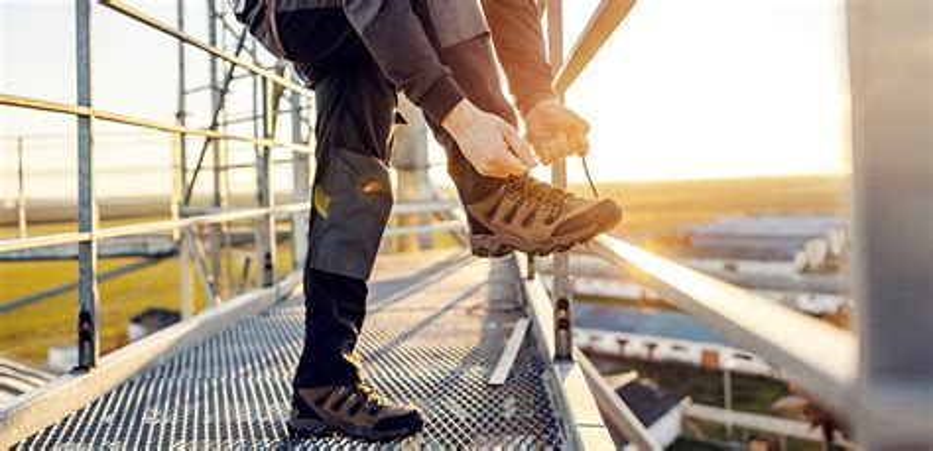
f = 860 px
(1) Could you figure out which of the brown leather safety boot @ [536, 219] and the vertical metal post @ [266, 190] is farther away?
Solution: Looks like the vertical metal post.
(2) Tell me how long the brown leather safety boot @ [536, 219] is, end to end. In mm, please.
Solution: Around 272 millimetres long.
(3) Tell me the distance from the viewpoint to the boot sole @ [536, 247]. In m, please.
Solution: Looks like 1.582 metres.
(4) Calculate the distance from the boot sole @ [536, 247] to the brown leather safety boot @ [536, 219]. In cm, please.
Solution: Around 5.1 centimetres, point to point.
